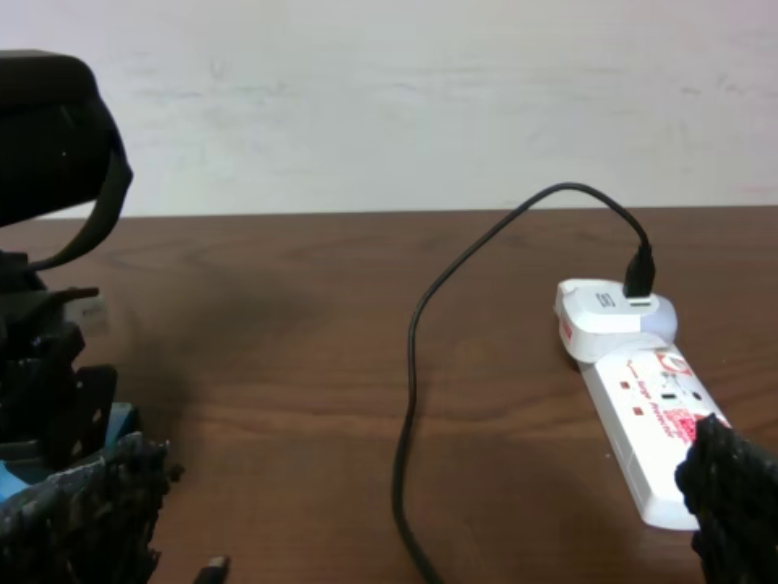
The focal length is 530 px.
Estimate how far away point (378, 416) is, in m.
0.338
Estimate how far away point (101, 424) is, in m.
0.247
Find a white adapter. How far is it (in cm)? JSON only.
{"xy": [652, 399], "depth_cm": 29.9}
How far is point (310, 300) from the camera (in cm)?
46.0
